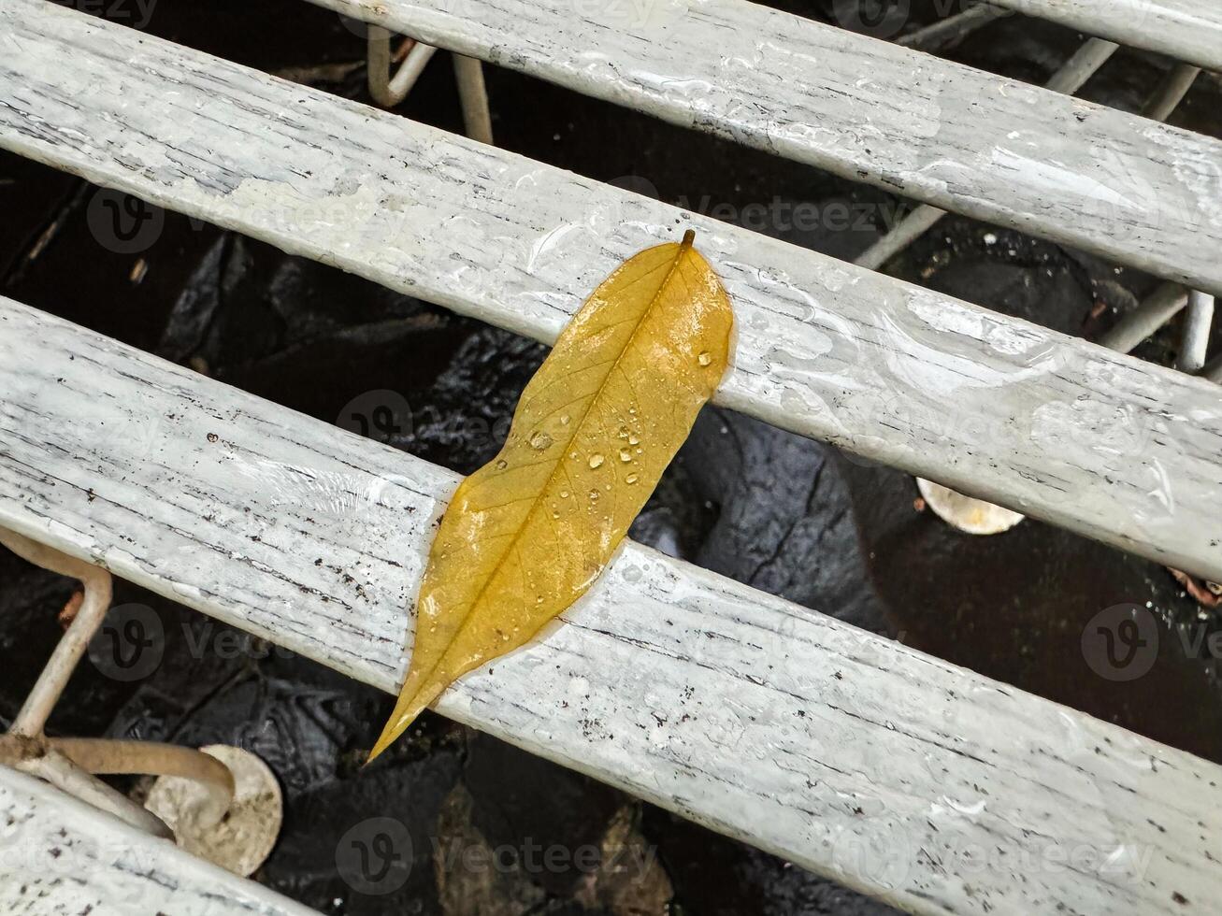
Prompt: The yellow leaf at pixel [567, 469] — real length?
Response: approximately 143 mm

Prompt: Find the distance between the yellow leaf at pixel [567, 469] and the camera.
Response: approximately 254 mm

